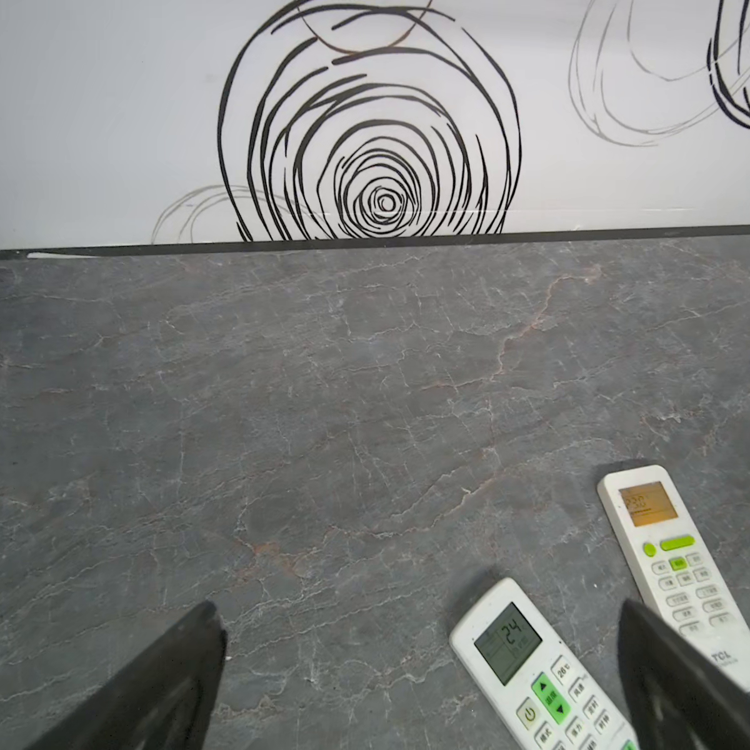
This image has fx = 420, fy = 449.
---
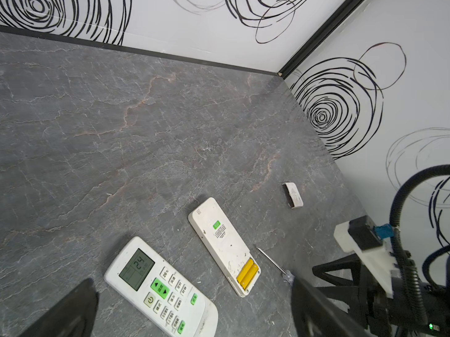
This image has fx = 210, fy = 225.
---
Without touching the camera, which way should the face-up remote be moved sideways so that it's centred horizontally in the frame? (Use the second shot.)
right
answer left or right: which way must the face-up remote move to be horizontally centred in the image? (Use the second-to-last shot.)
left
